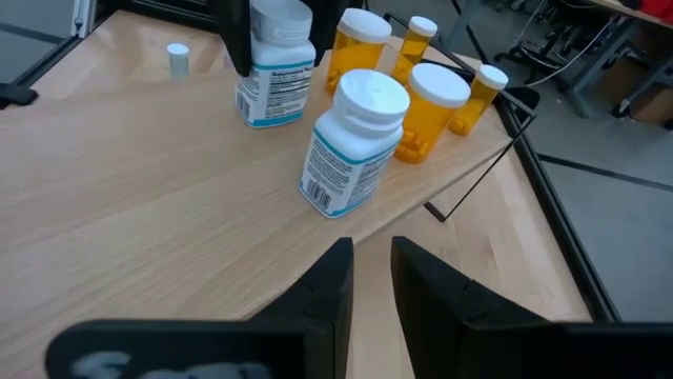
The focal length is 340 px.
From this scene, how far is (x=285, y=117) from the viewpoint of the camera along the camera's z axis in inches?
10.14

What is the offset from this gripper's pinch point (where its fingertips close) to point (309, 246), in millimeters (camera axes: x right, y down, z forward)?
(-27, 15, 94)

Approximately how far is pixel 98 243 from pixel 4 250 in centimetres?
3.8

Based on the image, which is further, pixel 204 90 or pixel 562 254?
pixel 562 254

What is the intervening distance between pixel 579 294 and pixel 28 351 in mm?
524

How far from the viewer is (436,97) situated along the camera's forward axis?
0.227 meters

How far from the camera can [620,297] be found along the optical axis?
62.58 inches

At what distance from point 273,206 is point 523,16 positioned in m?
4.797

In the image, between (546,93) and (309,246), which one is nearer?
(309,246)

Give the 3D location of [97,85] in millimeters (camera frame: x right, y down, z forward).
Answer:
(-321, -141, 448)

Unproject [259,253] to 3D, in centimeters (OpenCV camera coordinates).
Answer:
(-4.4, 3.5, 19.2)

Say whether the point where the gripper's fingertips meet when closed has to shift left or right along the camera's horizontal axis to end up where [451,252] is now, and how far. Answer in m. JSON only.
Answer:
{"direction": "right", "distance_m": 0.130}

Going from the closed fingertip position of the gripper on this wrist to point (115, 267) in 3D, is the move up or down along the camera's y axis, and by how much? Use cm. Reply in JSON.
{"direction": "down", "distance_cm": 2.0}

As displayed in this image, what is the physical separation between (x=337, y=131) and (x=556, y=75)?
3599 millimetres

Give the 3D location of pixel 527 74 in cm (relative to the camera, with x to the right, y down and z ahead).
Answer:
(166.6, -102.7, 295.3)

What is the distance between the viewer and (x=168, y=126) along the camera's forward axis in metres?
0.236

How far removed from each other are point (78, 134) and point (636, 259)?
239.2 centimetres

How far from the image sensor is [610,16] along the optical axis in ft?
8.394

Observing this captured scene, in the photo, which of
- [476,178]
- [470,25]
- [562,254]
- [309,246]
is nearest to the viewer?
[309,246]

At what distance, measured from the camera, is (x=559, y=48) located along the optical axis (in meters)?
3.247

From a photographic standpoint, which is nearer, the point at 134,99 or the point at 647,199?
the point at 134,99

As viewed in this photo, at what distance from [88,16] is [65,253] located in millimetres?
510

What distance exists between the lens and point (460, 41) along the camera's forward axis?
9.977 feet

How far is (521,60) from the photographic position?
3013 millimetres

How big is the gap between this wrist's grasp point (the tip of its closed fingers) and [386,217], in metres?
0.126

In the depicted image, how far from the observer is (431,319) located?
0.070m

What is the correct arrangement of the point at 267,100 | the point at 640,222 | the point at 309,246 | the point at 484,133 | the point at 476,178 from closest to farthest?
the point at 309,246 < the point at 267,100 < the point at 484,133 < the point at 476,178 < the point at 640,222
